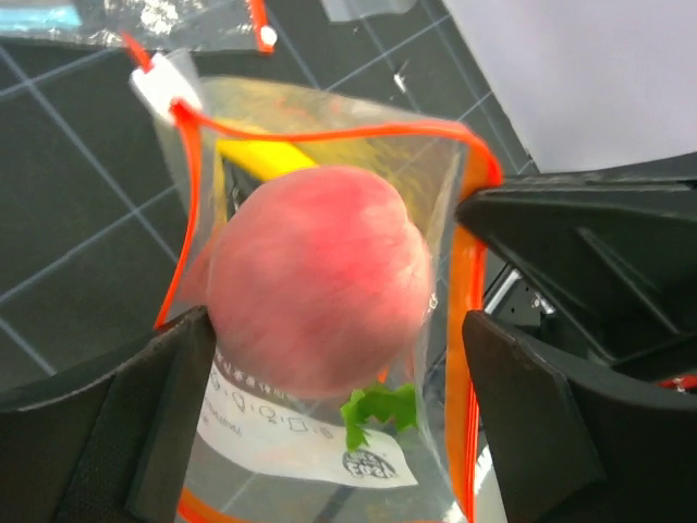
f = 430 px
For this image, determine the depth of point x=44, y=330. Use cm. 28
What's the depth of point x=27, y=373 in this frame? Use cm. 27
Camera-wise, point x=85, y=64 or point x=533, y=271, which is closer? point x=533, y=271
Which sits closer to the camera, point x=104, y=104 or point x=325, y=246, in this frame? point x=325, y=246
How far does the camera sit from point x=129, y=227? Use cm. 31
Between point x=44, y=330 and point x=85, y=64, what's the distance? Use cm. 19
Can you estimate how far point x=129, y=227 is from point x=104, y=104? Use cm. 9
